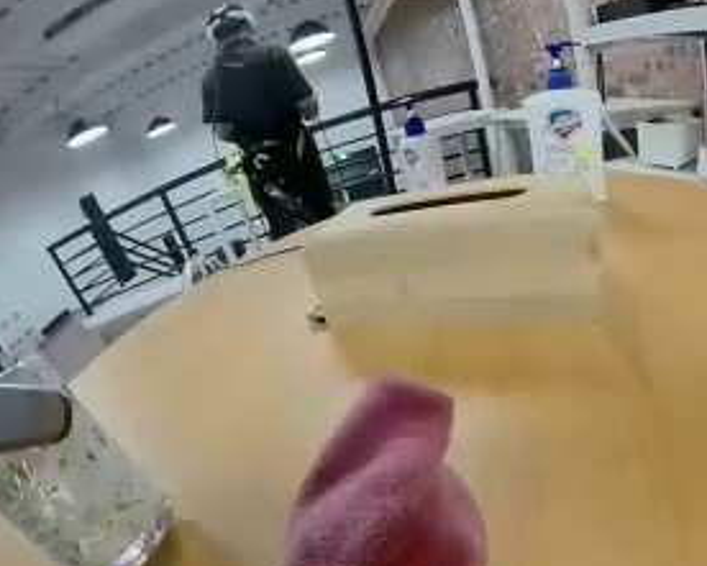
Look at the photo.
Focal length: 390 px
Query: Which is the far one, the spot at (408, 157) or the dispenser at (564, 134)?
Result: The more distant is the spot at (408, 157).
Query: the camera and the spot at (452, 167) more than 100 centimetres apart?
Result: yes
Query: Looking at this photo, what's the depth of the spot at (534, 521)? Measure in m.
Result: I'd estimate 0.133 metres.
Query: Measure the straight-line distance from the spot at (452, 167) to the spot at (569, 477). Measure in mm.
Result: Best guess: 3448 millimetres.
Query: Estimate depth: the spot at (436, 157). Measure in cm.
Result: 57.9 centimetres from the camera.
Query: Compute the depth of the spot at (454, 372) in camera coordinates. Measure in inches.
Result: I'd say 9.3 inches.
